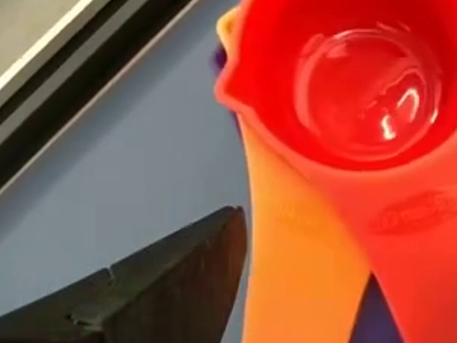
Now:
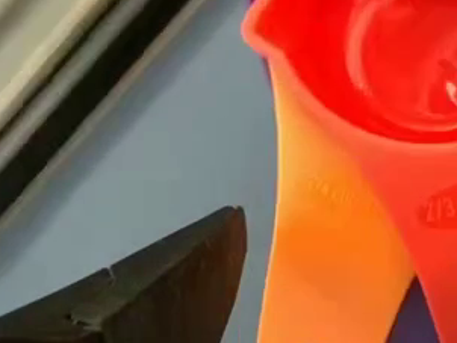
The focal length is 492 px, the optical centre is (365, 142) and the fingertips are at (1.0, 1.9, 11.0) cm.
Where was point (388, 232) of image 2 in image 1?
[346, 241]
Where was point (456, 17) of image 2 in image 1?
[383, 66]
